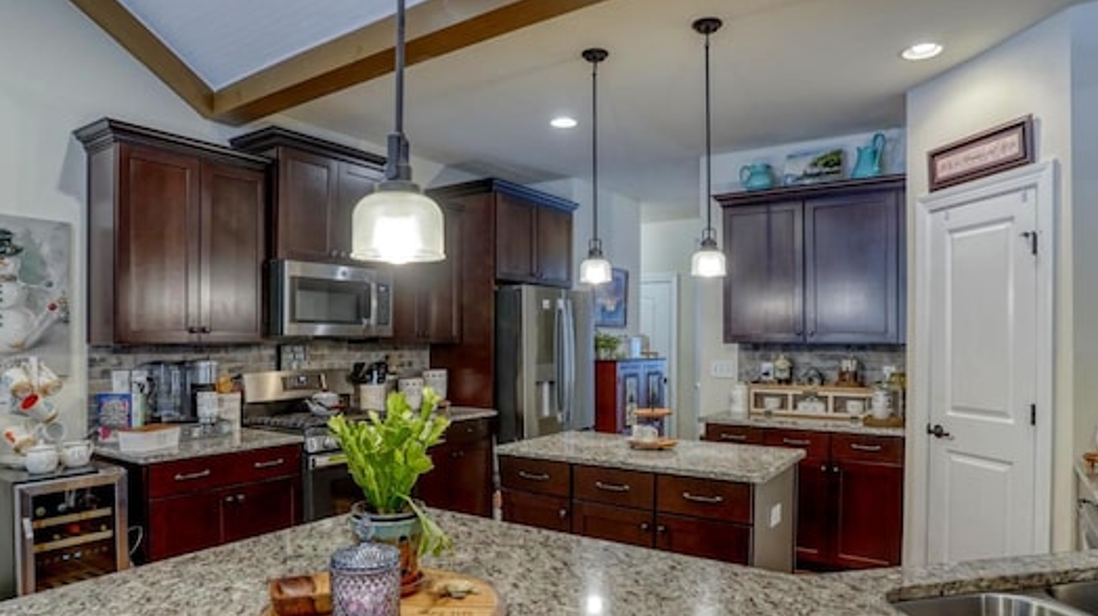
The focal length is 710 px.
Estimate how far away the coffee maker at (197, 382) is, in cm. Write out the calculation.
Edges: (198, 358), (190, 419)
Physical span ≈ 32.9 cm
Span in pixels = √((198 - 190)² + (419 - 358)²) = 62 px
Distance = focal length · physical span / span in pixels = 710 · 32.9 / 62 = 376.8 cm
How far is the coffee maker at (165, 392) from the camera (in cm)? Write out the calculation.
Edges: (168, 361), (168, 421)
Physical span ≈ 31.5 cm
Span in pixels = 421 - 361 = 60 px
Distance = focal length · physical span / span in pixels = 710 · 31.5 / 60 = 372.8 cm
